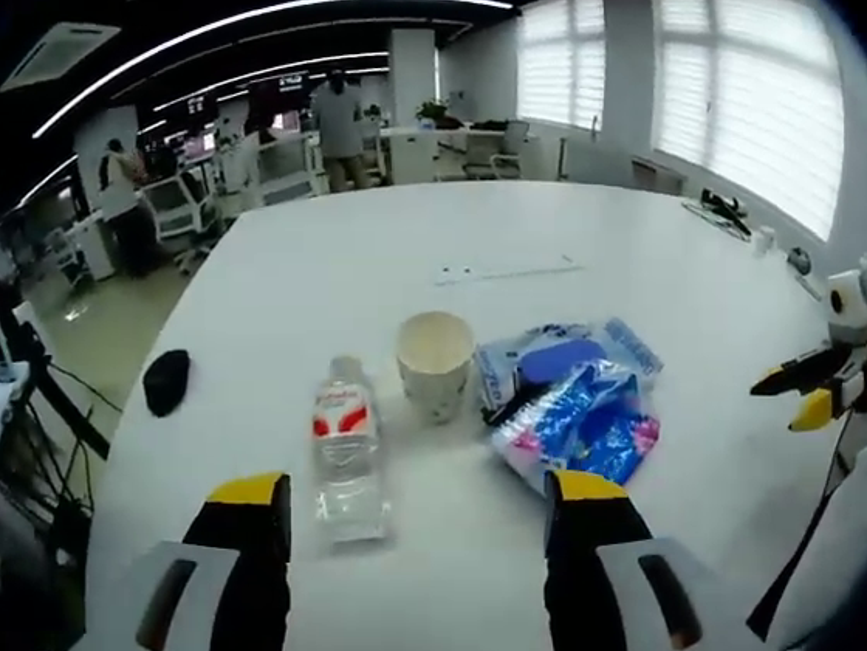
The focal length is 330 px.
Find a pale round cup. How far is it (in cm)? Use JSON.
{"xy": [434, 349], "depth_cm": 25.9}
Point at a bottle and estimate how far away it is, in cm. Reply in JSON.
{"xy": [352, 507], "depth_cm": 20.1}
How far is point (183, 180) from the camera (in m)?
1.81
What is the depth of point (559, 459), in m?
0.19
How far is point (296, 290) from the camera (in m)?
0.48
